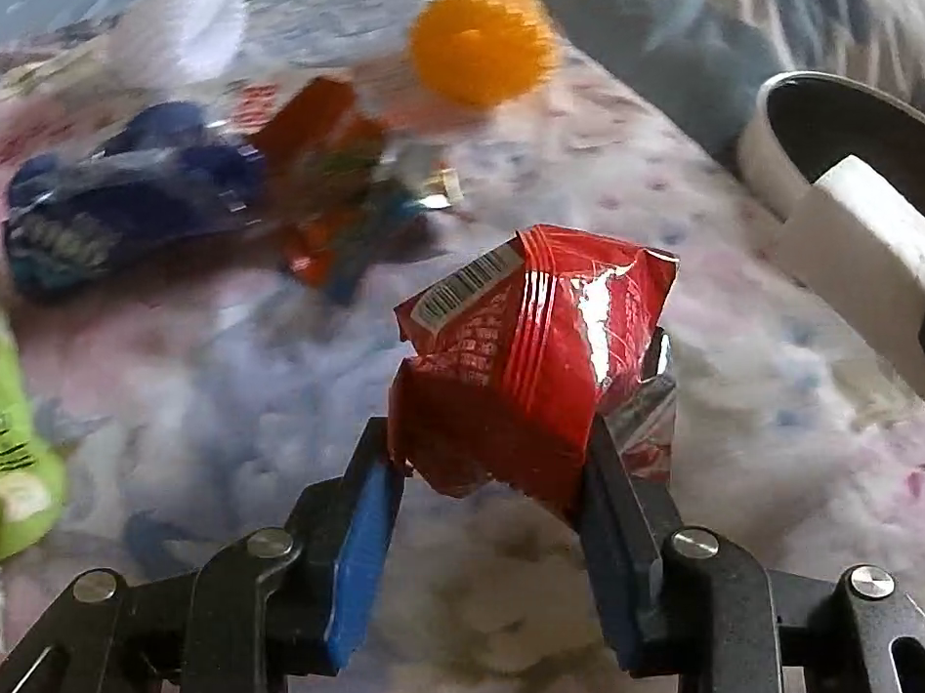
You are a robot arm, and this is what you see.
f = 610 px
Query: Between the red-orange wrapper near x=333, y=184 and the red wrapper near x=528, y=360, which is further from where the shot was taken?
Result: The red-orange wrapper
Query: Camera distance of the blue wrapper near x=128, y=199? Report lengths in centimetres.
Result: About 17.0 centimetres
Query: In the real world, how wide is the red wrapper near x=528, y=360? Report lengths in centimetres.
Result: About 4.5 centimetres
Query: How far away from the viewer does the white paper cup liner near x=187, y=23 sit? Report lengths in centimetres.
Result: About 25.4 centimetres
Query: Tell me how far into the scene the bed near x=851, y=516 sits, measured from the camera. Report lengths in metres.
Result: About 0.155 metres
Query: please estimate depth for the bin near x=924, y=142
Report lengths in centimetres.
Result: About 32.1 centimetres
